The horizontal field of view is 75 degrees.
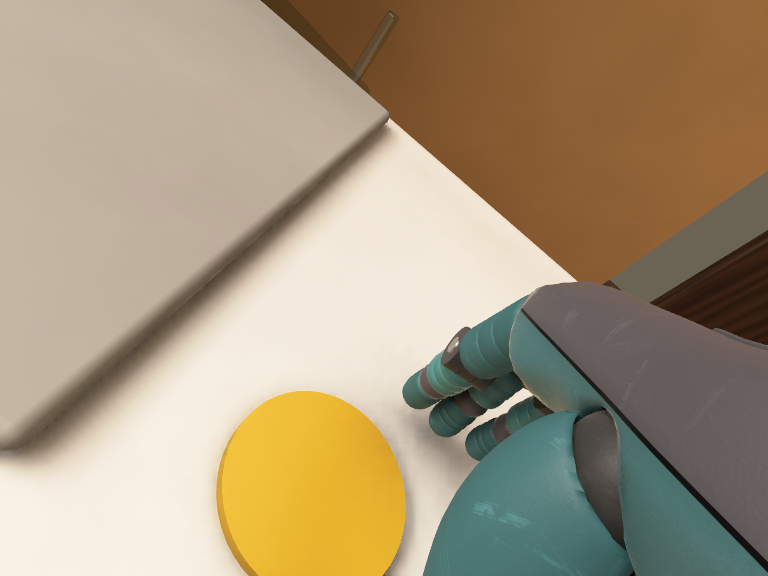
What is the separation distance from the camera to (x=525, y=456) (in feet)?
0.261

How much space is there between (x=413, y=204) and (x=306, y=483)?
198 millimetres

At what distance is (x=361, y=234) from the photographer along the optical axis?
26.8 cm

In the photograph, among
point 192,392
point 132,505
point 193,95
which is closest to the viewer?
point 132,505

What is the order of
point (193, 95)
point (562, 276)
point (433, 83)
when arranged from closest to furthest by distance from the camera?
point (193, 95) → point (562, 276) → point (433, 83)

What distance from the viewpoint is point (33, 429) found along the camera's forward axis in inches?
5.01

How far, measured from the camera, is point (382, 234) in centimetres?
27.9

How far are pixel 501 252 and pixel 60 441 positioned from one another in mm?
280

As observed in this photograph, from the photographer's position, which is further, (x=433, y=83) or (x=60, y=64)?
(x=433, y=83)

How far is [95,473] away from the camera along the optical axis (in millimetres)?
137

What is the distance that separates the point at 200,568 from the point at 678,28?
54.96 inches

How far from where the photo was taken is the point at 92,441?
0.462ft

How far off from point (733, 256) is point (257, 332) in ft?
4.996

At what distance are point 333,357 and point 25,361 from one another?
106 mm

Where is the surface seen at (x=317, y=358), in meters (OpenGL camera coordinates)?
(-0.027, -0.029, -0.203)

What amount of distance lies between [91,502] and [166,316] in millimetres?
59

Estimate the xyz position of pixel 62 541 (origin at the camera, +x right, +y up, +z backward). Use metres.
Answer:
(-0.080, -0.063, -0.125)

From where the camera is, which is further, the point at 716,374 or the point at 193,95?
the point at 193,95

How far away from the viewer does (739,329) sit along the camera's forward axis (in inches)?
56.47

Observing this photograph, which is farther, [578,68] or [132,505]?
[578,68]

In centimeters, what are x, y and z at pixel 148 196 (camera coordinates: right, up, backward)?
(-8.8, 3.4, -18.8)

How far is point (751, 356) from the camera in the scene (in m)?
0.068

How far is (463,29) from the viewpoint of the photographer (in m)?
1.276
